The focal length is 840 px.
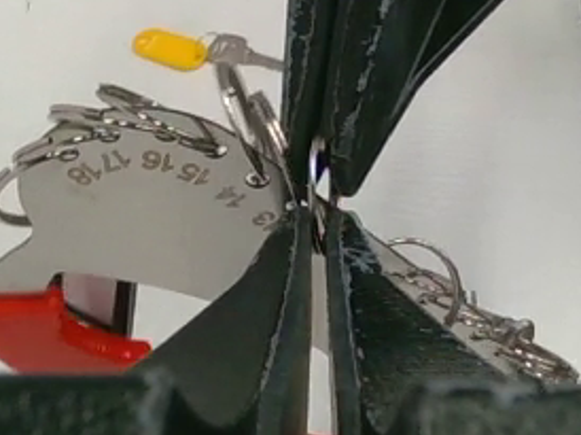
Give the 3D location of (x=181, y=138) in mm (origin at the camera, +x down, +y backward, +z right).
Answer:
(-15, -157, -20)

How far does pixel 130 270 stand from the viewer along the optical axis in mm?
172

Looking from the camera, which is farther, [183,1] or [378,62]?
[183,1]

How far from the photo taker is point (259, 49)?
0.485 metres

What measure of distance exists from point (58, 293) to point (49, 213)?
2.3 cm

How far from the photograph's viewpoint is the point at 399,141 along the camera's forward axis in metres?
0.443

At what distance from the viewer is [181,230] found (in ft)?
0.540

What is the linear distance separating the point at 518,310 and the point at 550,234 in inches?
1.83

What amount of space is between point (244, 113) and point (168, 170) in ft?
0.059

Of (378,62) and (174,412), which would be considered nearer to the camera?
(174,412)

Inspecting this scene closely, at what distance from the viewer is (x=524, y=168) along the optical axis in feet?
1.405

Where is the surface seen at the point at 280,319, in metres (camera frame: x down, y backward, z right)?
(0.012, -0.098, -0.001)

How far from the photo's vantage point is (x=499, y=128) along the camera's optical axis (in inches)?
17.47

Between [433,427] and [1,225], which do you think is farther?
[1,225]

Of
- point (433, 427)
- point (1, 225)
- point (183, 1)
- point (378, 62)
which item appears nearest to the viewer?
point (433, 427)

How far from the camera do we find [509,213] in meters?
0.413

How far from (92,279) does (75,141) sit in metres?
0.036

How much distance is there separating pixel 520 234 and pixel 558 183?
39 mm

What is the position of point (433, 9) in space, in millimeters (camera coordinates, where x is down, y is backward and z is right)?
(-41, -159, 28)

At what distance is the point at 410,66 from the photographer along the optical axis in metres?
0.155

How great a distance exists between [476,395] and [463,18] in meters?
0.141

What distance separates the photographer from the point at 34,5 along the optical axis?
0.519 meters

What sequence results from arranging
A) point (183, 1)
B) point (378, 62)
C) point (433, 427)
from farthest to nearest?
point (183, 1) > point (378, 62) > point (433, 427)
